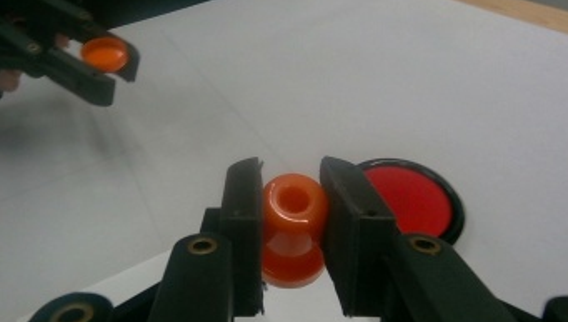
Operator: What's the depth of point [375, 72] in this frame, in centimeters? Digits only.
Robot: 32.2
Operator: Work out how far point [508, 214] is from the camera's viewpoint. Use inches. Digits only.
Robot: 8.1
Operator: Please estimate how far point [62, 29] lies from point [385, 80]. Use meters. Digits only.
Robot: 0.245
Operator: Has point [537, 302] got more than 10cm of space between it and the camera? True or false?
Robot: true
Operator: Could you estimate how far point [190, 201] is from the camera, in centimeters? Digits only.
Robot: 22.5
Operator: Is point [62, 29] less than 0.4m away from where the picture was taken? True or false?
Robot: true
